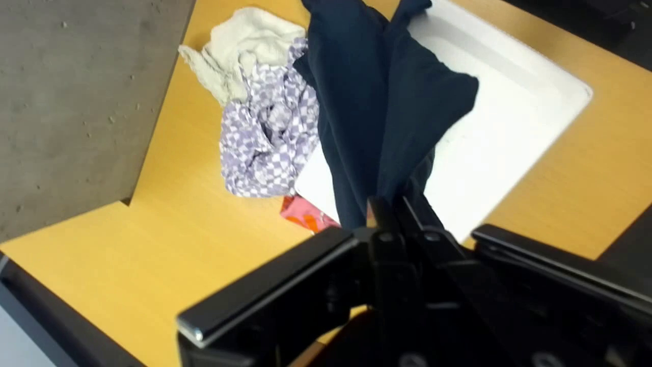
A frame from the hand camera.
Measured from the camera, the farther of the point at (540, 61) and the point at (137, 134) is the point at (137, 134).
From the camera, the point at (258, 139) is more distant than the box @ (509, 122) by 17.4cm.
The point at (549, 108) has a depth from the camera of 47.9cm.
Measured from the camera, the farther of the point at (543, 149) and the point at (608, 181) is the point at (608, 181).
